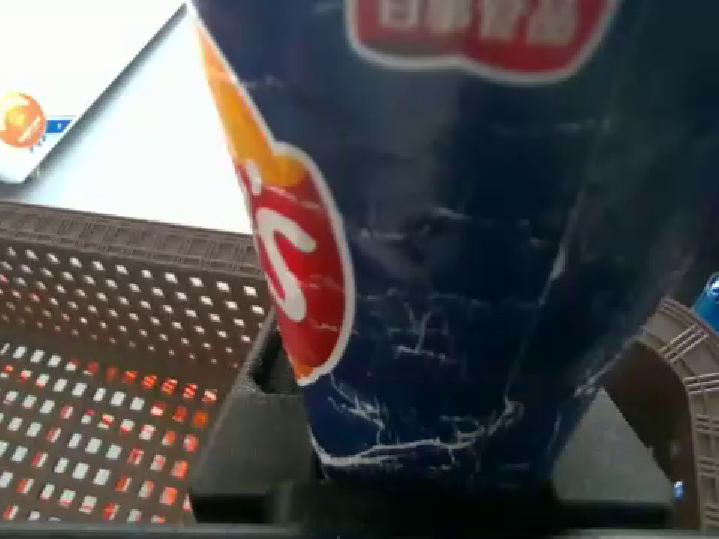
Prompt: Estimate the distance from the camera to the point at (180, 373). Tell me briefly.
Response: Close to 9.4 in.

Prompt: How far does the camera sit from the point at (177, 397)? Tell me briefly.
Response: That's 9.3 in.

Prompt: Checking: how far is the point at (60, 451) from my camera right now? Tell me briefly.
Response: That's 9.0 in.

Prompt: From the viewpoint of this shot, is the point at (111, 346) under 4.3 in away? Write 1 for yes and 0 for no.
Response: 0

Prompt: The point at (192, 427) is how far from the camera? Tell me briefly.
Response: Its depth is about 9.0 in.

